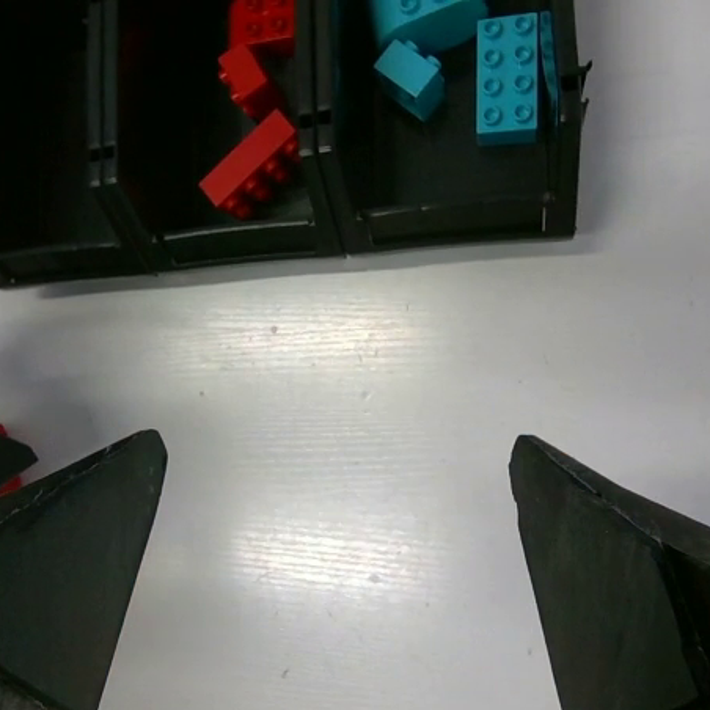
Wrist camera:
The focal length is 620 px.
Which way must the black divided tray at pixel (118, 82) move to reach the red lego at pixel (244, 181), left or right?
Right.
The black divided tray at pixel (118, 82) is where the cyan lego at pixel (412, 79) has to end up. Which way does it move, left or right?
Left.
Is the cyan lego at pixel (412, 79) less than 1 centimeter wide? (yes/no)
No.
